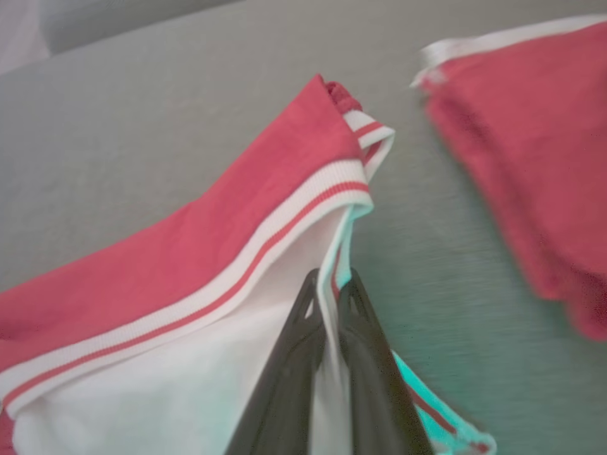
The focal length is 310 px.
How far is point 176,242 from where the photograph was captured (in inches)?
6.93

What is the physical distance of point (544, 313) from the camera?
0.127 meters

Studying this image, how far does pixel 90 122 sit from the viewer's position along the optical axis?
9.51 inches

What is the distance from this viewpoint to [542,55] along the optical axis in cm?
14.2

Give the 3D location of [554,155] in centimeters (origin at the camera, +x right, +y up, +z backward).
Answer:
(9.9, 2.9, -11.6)

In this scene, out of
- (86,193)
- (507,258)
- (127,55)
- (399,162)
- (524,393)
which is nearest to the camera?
(524,393)

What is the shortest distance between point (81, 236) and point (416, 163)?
0.199 meters

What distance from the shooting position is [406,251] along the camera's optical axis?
15.1cm

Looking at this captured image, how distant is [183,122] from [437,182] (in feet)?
0.552

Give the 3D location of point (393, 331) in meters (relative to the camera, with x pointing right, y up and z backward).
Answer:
(0.041, -0.048, -0.136)

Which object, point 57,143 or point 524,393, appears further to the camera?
point 57,143

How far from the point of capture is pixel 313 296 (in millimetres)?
89

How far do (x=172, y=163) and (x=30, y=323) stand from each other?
0.390 ft

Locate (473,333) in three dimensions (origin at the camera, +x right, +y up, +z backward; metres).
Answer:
(0.076, -0.047, -0.130)

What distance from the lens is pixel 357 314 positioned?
0.271ft

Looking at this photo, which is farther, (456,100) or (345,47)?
(345,47)

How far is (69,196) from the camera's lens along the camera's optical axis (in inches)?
8.23

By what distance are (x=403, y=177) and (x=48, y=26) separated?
598 millimetres

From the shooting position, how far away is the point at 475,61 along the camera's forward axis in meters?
0.150

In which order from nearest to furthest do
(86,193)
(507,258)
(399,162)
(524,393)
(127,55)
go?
(524,393) < (507,258) < (399,162) < (86,193) < (127,55)

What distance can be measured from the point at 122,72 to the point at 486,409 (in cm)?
33.3

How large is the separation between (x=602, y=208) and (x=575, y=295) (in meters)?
0.034

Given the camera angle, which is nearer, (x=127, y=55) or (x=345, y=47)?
(x=345, y=47)
